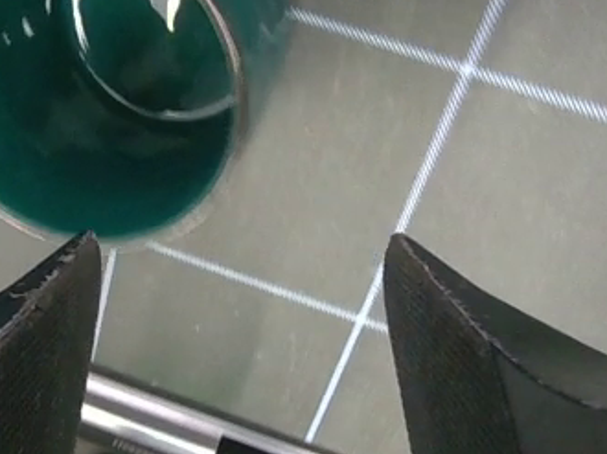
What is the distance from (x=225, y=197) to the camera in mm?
275

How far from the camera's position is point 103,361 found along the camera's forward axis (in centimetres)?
32.7

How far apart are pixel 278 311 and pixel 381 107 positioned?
0.318 ft

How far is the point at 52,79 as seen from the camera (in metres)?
0.224

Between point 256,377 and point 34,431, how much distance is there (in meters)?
0.222

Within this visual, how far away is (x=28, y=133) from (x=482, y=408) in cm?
16.4

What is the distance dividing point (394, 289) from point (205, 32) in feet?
0.464

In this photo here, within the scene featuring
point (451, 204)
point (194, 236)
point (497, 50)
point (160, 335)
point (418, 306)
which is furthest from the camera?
point (160, 335)

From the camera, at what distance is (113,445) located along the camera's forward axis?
34.5 centimetres

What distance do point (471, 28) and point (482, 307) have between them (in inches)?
5.79

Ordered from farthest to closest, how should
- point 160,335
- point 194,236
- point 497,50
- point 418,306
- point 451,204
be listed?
point 160,335 → point 194,236 → point 451,204 → point 497,50 → point 418,306

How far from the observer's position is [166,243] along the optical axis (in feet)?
0.950

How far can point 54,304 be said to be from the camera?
0.349 ft

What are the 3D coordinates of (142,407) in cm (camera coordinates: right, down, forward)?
(-7.5, 8.3, 33.7)

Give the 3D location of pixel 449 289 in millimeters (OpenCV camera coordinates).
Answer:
(22, 9, 112)

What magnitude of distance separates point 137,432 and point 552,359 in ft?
0.946

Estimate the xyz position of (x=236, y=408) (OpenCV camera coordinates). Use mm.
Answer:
(-30, 80, 327)

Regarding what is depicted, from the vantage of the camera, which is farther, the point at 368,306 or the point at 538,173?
the point at 368,306

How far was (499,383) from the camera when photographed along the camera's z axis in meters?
0.082

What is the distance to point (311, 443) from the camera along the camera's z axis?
329mm

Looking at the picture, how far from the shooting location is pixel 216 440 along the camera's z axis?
13.35 inches

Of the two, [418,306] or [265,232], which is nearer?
[418,306]

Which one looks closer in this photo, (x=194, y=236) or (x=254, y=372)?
(x=194, y=236)
